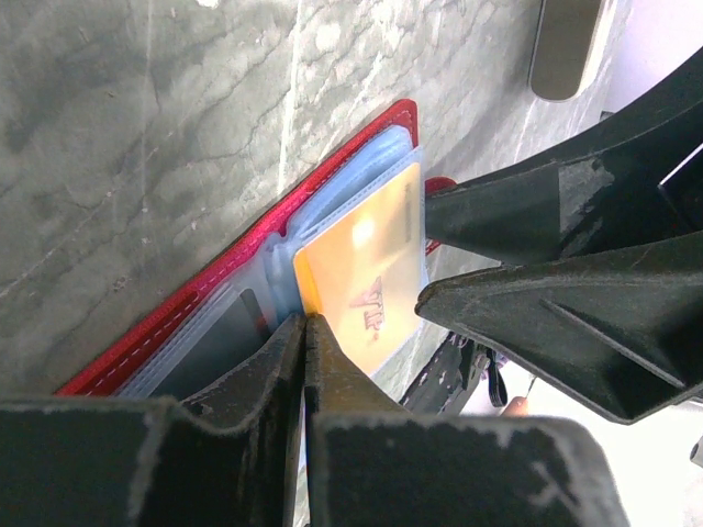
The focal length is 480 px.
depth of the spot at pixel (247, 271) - 120mm
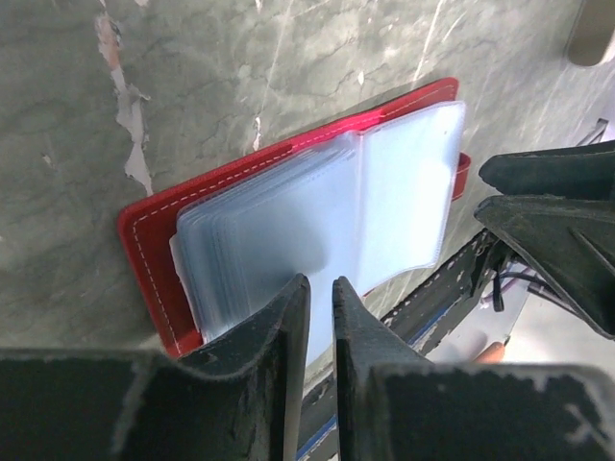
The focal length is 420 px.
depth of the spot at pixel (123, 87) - 95mm
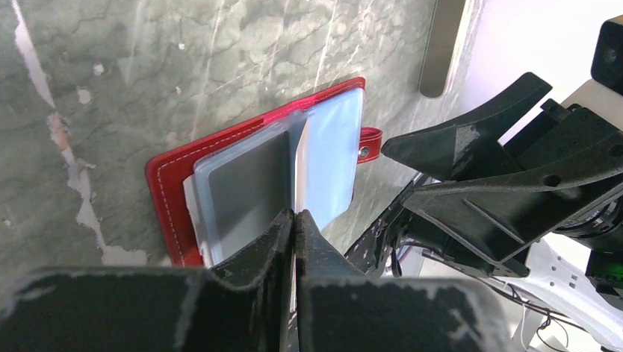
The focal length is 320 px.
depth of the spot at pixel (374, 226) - 375mm
